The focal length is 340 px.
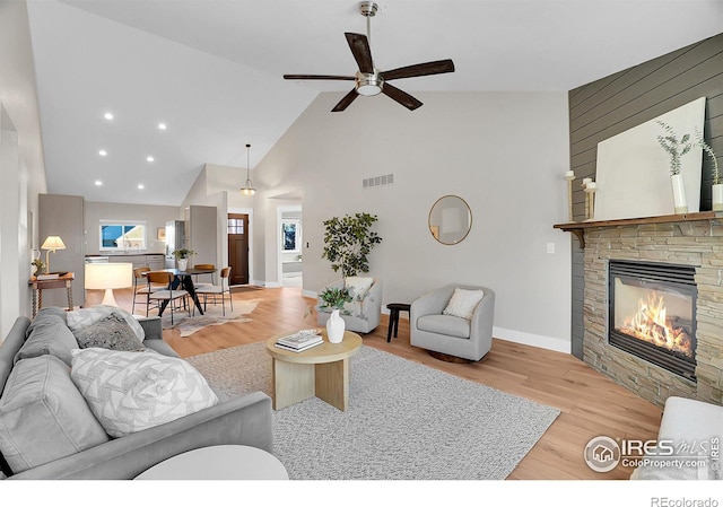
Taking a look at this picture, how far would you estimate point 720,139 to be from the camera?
7.57ft

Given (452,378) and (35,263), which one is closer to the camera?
(452,378)

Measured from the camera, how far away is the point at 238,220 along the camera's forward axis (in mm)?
9172

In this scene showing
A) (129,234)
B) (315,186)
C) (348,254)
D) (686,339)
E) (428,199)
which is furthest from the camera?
(129,234)

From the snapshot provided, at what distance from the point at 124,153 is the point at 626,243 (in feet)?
29.4

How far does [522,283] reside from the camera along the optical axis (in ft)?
13.3

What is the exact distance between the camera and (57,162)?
7398mm

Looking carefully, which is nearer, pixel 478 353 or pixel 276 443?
pixel 276 443

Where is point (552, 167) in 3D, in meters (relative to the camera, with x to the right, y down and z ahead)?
(2.13, -0.96, 3.81)

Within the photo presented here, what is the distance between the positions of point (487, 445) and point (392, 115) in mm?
4695

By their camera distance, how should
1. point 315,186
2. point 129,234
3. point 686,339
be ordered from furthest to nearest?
point 129,234 → point 315,186 → point 686,339

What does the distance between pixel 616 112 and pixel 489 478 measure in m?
3.25

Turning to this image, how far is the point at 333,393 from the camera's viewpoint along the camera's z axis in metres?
2.60

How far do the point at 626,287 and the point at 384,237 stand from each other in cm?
327

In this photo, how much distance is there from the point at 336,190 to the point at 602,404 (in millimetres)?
5074

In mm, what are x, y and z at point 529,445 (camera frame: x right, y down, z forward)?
(1010, 1156, 2059)

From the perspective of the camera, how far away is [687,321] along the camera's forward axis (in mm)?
2432

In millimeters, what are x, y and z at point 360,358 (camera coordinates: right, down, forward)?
(-6, 1099, 3576)

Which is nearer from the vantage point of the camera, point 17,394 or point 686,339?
point 17,394

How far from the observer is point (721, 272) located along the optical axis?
218 centimetres

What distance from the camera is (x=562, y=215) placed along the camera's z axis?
148 inches

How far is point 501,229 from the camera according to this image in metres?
4.21

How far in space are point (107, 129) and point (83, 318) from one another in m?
5.88
